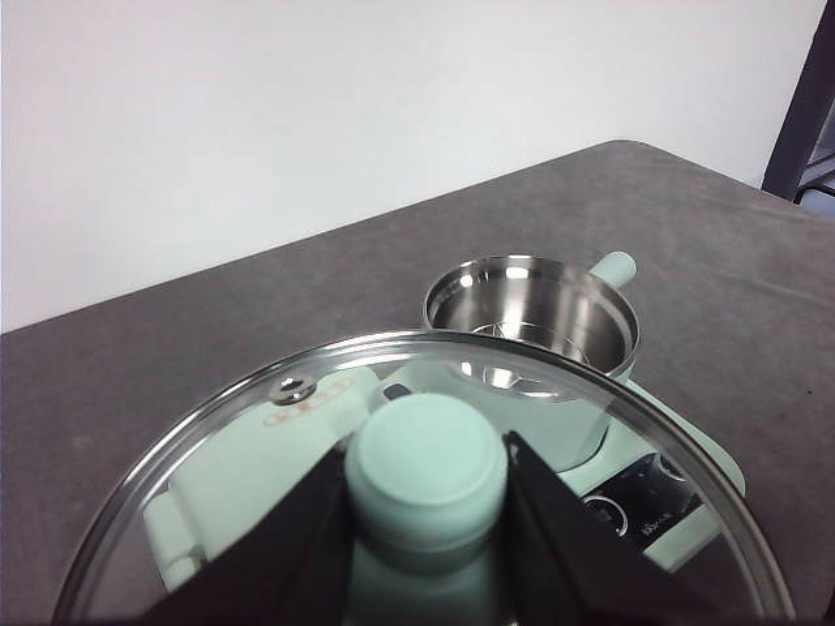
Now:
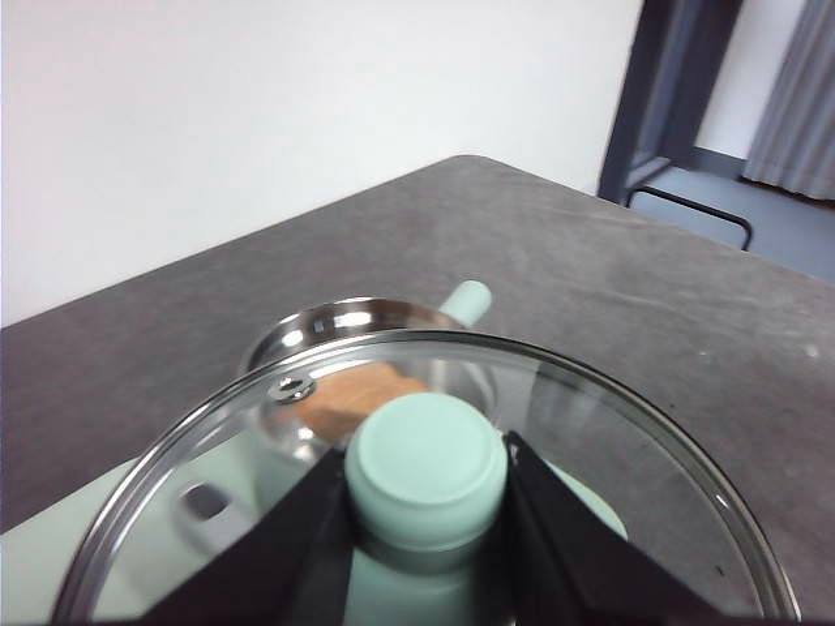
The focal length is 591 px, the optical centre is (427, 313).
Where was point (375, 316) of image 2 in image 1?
[531, 272]
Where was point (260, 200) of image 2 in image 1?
[430, 173]
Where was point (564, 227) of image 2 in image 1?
[718, 216]
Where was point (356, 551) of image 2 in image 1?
moved
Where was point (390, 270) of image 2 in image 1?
[541, 243]
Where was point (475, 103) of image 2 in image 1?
[639, 90]
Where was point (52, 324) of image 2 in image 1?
[265, 263]
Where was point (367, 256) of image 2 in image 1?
[520, 229]
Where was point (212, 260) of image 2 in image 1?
[387, 222]
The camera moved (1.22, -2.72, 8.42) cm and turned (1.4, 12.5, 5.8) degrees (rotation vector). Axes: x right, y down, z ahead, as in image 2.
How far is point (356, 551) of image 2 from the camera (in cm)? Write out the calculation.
Same point in image 1: it moved, so can't triangulate
Estimated depth ~ 11.0 cm
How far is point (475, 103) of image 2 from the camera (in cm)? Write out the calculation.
Same point in image 1: (639, 90)
Lens distortion: small
Corrected for the turn = (639, 90) rotated by (-1.4, -12.5, -5.8) degrees = (480, 104)
Shift in x = 480 - 475 = 5 px, too small to triangulate
Estimated depth ~ 102.9 cm
